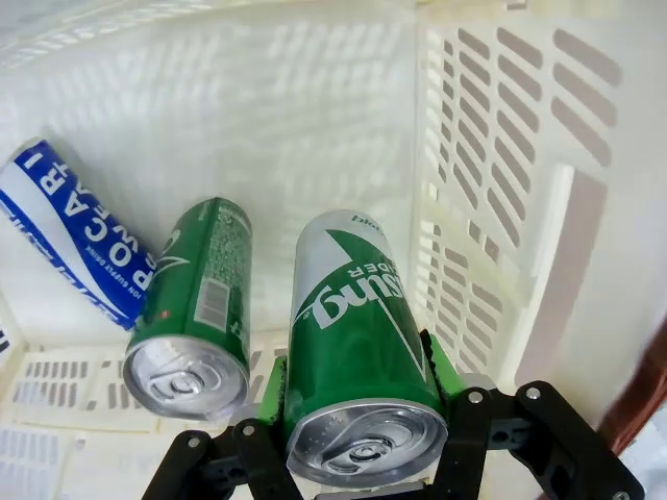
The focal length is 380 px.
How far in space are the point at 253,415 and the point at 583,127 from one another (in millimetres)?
135

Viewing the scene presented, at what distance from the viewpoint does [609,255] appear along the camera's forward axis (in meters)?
0.086

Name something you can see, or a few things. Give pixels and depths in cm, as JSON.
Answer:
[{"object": "green can", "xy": [360, 313], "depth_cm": 12.3}]

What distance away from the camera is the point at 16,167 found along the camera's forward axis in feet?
0.516

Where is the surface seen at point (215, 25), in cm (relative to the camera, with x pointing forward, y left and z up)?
(18.0, 6.9, 13.2)

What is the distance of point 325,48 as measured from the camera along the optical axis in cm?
19.7

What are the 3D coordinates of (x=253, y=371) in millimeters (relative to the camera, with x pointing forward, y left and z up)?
(269, 61, -86)

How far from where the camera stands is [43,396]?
0.224m

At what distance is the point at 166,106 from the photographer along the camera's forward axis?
0.200 metres

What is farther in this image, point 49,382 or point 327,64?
point 49,382

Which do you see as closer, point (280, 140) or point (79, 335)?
point (280, 140)

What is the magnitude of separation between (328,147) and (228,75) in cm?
7.6

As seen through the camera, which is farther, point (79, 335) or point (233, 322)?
point (79, 335)

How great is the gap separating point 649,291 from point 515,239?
0.240ft

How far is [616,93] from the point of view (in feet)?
0.243

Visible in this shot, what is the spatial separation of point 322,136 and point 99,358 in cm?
25.4

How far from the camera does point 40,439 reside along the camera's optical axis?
0.189 m

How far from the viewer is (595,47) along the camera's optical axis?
0.076 metres
